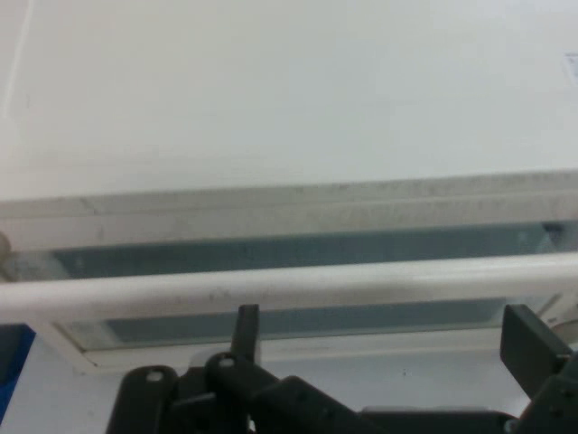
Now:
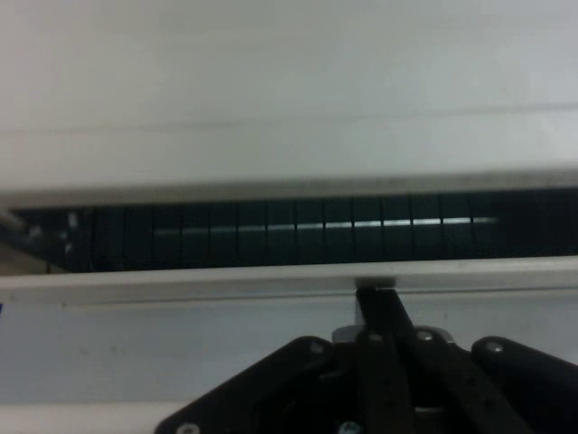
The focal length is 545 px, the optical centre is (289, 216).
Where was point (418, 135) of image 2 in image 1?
[359, 162]
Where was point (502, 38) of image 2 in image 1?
[405, 113]
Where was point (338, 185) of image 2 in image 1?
[314, 191]
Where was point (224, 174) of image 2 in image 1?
[246, 183]
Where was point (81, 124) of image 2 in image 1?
[159, 159]
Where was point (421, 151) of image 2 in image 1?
[361, 170]
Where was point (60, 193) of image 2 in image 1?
[145, 197]
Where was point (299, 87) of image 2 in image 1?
[289, 138]
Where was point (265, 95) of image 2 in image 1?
[269, 142]
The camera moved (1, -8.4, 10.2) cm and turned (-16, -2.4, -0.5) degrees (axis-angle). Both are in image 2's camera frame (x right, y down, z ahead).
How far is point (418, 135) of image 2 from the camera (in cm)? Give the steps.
Same point in image 1: (359, 162)
Lens distortion: small
With the camera's turn undone = (359, 162) rotated by (16, 2.4, 0.5) degrees = (390, -1)
Disparity in y = -1 − 135 = -136 px
Pixels from centre = -1 − 216 = -217 px
Depth = (focal length × move down − pixels from centre × move ahead) / disparity = (545 × (-8.4) − (-217) × 10.2) / (-136) = (-4578 − (-2213.4)) / (-136) = -2364.6 / (-136) = 17.4 cm
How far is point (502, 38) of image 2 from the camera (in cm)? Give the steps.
Same point in image 1: (405, 113)
Lens distortion: small
With the camera's turn undone = (405, 113) rotated by (16, 2.4, 0.5) degrees = (444, -59)
Disparity in y = -59 − 38 = -97 px
Pixels from centre = -59 − 216 = -275 px
Depth = (focal length × move down − pixels from centre × move ahead) / disparity = (545 × (-8.4) − (-275) × 10.2) / (-97) = (-4578 − (-2805)) / (-97) = -1773 / (-97) = 18.3 cm
